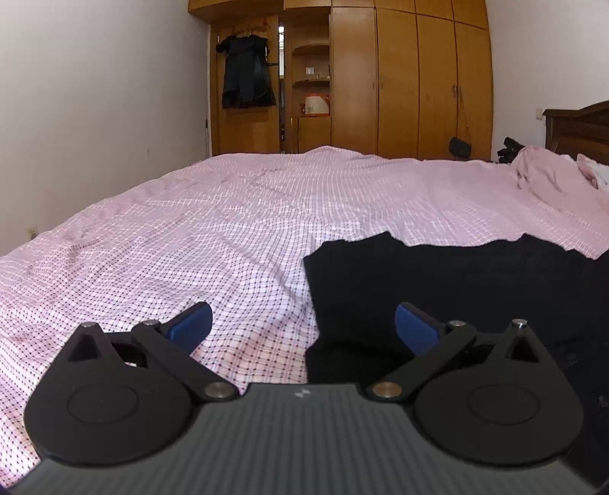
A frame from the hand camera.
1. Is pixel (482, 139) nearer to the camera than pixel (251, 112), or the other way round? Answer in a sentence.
Comparing pixel (251, 112) with pixel (482, 139), the nearer to the camera is pixel (482, 139).
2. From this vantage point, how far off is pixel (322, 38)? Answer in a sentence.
Pixel (322, 38) lies at roughly 2.59m from the camera.
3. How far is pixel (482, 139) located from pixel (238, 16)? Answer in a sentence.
A string stretched from pixel (482, 139) to pixel (238, 16) would measure 3.03m.
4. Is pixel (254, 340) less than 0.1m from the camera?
no
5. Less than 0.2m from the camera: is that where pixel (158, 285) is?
no
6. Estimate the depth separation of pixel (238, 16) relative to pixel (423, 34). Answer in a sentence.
From the viewpoint, pixel (238, 16) is farther than pixel (423, 34) by approximately 0.54m.
